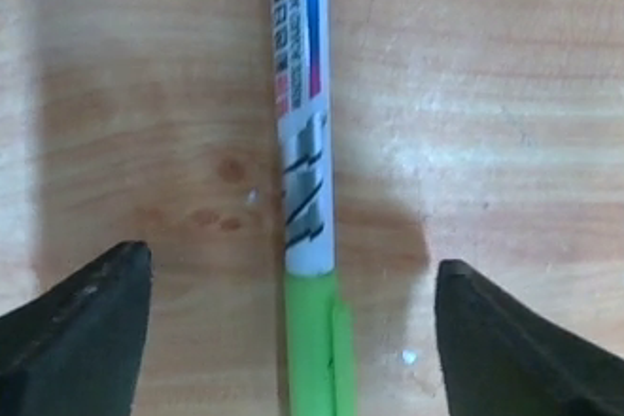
**Is the fingertip distance to the lime cap at pixel (320, 371) shorter than 0.01 m?
[A] No
[B] Yes**
A

